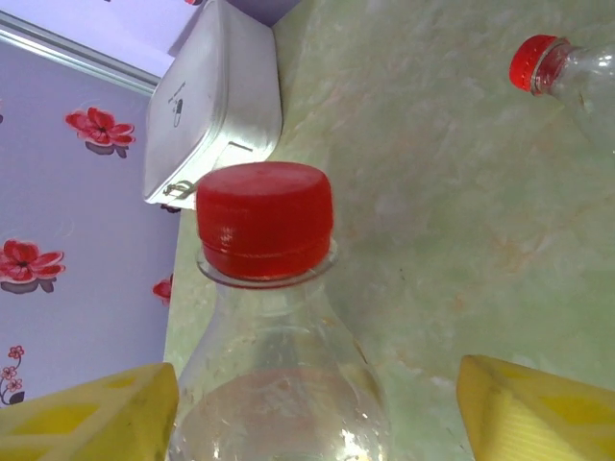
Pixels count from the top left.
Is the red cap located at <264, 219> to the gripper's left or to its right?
Left.
